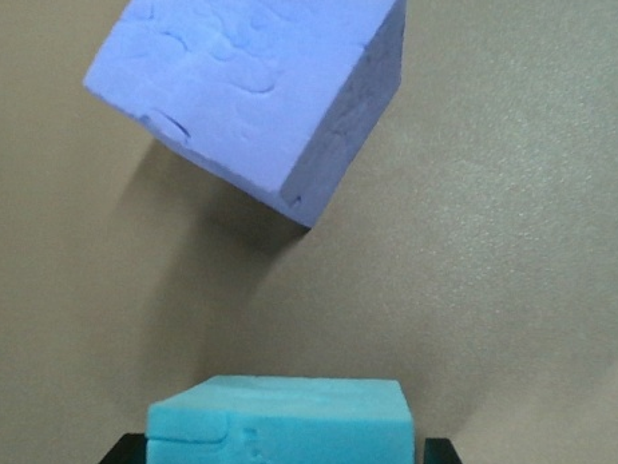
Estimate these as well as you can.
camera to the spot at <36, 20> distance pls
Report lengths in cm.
Approximately 20.3 cm.
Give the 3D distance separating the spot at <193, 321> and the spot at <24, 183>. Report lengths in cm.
About 8.3 cm apart.
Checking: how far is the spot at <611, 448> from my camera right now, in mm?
It's roughly 156 mm from the lens.
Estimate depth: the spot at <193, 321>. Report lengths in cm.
That's 18.0 cm.
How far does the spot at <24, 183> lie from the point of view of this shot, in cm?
That's 19.5 cm.
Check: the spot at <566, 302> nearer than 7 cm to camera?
No.
